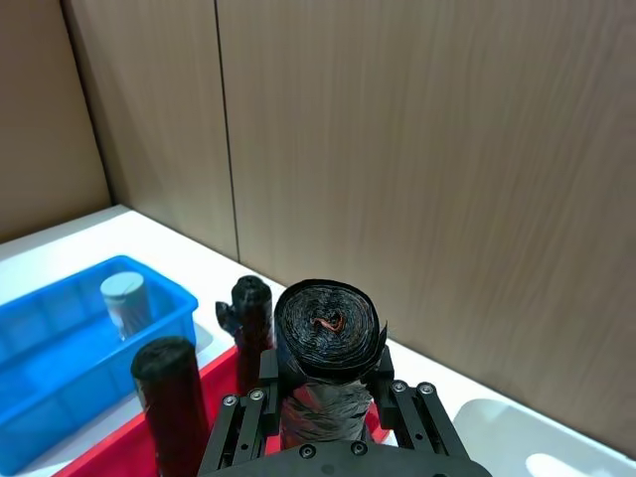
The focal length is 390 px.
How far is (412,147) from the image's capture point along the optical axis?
0.41m

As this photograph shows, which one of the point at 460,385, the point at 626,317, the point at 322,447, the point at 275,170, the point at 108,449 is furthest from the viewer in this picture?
the point at 275,170

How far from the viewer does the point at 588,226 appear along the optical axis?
1.095 feet

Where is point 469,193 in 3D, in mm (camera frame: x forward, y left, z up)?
(387, -152, 46)

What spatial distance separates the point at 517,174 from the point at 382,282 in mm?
212

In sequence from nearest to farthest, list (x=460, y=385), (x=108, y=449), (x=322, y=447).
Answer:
(x=322, y=447), (x=108, y=449), (x=460, y=385)

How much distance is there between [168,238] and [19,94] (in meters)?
0.35

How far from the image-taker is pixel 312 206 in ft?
1.72

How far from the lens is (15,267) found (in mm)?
646

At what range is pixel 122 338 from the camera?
50.1cm

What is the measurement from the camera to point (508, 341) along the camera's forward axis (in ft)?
1.39

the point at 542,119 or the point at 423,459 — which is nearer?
the point at 423,459

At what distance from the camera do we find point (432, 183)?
1.337ft

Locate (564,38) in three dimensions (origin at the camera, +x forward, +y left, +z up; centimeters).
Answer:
(29.5, -18.9, 15.3)

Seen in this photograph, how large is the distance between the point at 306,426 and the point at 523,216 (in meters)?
0.30

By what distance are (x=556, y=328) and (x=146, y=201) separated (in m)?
0.73

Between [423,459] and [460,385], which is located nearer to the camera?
[423,459]

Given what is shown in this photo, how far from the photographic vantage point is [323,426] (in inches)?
5.96

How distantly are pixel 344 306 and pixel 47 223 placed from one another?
82.9 centimetres

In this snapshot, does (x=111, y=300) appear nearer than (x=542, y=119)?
No

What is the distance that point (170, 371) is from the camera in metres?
0.27

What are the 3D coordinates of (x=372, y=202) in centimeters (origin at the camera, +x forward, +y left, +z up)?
(46.3, -6.6, 4.4)

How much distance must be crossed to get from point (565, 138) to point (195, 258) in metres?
0.57
